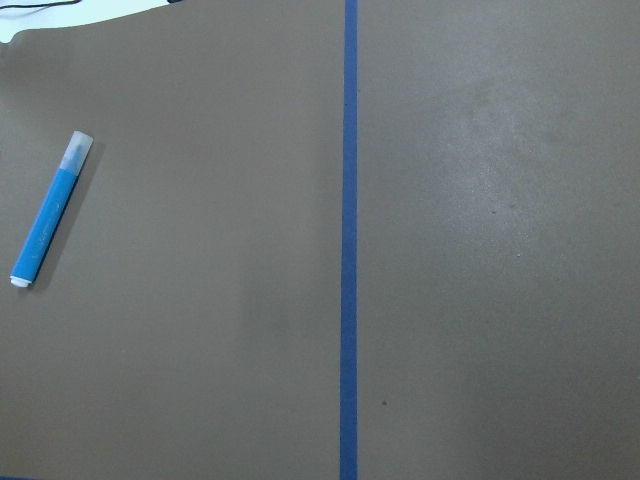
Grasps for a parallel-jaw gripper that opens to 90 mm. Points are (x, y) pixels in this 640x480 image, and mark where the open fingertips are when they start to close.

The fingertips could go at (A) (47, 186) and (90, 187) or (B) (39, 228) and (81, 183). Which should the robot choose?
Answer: A

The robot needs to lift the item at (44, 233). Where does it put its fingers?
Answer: [[37, 206], [84, 205]]

